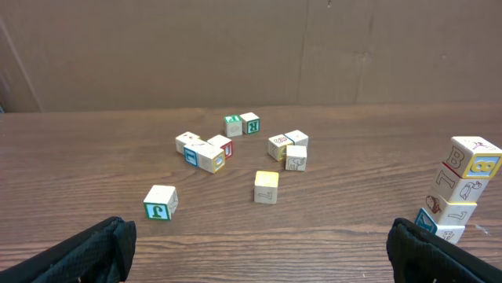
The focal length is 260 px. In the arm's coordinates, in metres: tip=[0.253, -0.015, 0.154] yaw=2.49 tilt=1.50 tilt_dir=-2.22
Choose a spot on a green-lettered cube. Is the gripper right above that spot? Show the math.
Green-lettered cube: at (161, 200)
Spot straight below the gripper: below the picture
Error right in the picture ≈ -0.105 m
Error up in the picture ≈ 0.160 m
Picture right, in the arm's axes = (cos(yaw), sin(yaw)) = (cos(2.49), sin(2.49)) = (-0.795, 0.606)
Picture up, in the arm's axes = (-sin(yaw), cos(yaw)) = (-0.606, -0.795)
Move = error right · picture right + error up · picture up = -0.105 · (-0.795, 0.606) + 0.160 · (-0.606, -0.795) = (-0.013, -0.191) m
Goal = tip + move = (0.253, -0.015) + (-0.013, -0.191) = (0.240, -0.206) m
Length of the move = √((-0.013)² + (-0.191)²) = 0.191 m
Lined up (within 0.02 m)? 0.191 ≥ 0.02, so no
